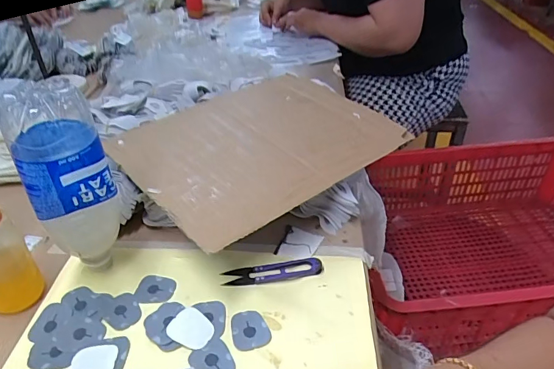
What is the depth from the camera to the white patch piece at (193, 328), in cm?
37.8
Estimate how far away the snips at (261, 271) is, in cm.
42.9
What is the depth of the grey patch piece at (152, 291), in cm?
42.0
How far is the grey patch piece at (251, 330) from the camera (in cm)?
37.8
